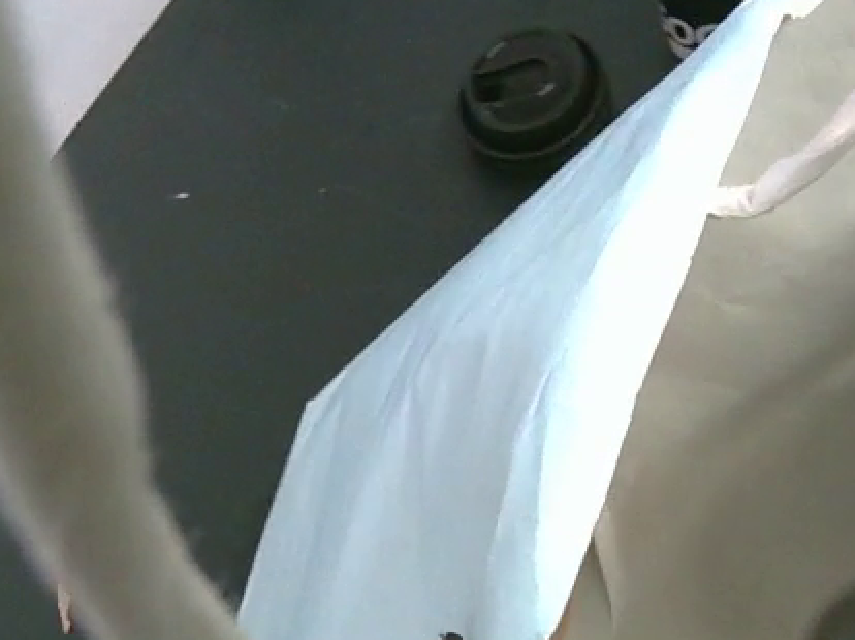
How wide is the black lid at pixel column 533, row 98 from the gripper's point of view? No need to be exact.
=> Around 3 in, I'd say.
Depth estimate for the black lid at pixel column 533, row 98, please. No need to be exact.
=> I'd estimate 18 in.
